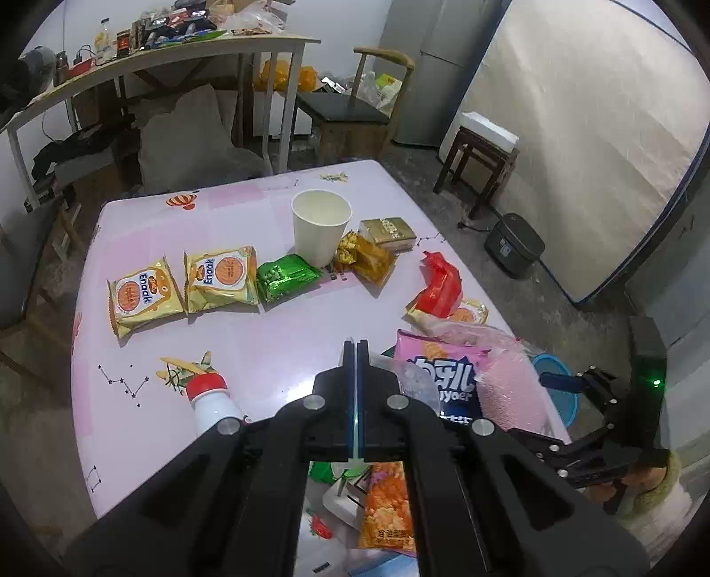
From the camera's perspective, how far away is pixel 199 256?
0.990 ft

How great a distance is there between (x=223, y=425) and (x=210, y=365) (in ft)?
0.711

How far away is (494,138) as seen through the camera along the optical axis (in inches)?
43.16

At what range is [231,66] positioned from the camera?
108.7 cm

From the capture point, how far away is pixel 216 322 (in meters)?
0.274

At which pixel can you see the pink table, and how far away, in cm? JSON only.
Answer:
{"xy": [275, 342], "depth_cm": 27.9}

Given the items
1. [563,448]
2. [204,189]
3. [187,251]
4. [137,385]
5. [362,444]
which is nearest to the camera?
[362,444]

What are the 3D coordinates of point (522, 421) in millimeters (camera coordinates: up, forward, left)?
(-121, 181, -143)

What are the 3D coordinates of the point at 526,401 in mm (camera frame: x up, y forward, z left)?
(-108, 194, -153)

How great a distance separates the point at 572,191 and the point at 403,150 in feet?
3.924

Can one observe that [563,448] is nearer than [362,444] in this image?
No

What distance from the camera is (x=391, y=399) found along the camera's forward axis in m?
0.080

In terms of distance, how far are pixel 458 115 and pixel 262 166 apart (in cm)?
137.6

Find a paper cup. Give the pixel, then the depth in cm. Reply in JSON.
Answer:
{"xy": [321, 227], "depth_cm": 28.8}

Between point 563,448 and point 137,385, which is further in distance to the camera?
point 137,385

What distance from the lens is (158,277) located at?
26.7 centimetres

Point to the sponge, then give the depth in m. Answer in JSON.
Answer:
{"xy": [510, 391], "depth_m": 0.196}

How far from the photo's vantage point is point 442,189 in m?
1.553

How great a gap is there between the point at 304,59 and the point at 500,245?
185.2cm

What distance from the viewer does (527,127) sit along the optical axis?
3.790 feet
